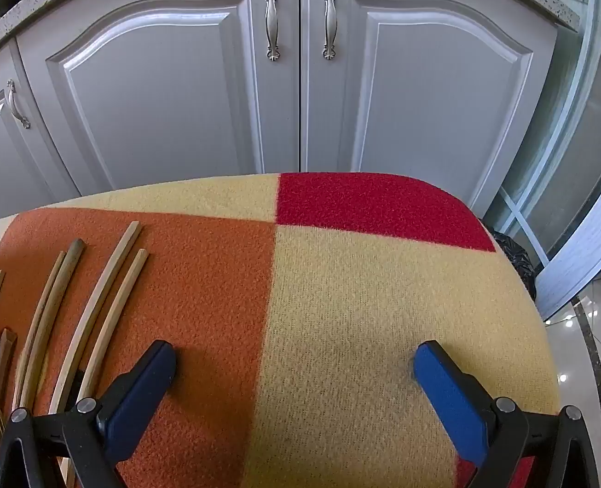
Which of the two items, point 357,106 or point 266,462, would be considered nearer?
point 266,462

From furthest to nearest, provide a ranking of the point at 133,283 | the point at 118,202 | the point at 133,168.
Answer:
the point at 133,168 → the point at 118,202 → the point at 133,283

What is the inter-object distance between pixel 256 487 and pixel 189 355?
0.060 m

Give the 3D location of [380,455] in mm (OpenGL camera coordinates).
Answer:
(31, -77, -80)

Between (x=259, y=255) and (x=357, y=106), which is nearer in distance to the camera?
(x=259, y=255)

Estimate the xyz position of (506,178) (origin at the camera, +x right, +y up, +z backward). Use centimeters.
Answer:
(49.3, 16.7, -53.6)

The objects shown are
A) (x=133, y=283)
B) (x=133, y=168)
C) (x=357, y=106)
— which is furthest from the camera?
(x=133, y=168)

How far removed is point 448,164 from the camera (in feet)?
1.532

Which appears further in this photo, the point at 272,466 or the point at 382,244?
the point at 382,244

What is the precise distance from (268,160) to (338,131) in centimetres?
12.3

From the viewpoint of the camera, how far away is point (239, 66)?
32.0cm

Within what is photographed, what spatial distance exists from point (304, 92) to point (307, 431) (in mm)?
393

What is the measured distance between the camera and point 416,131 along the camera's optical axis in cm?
41.4

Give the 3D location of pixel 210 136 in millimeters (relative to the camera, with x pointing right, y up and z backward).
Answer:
(-136, 167, -401)

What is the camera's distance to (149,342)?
10.7 centimetres

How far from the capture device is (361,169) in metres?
0.474

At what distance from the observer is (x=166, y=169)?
435mm

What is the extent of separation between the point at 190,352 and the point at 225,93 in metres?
0.359

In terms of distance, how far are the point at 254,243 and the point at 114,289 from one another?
3.12 inches

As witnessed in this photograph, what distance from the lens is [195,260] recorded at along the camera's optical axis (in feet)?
0.445

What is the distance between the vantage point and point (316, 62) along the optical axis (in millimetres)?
326

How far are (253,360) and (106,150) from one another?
18.37 inches

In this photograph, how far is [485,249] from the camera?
0.141 metres
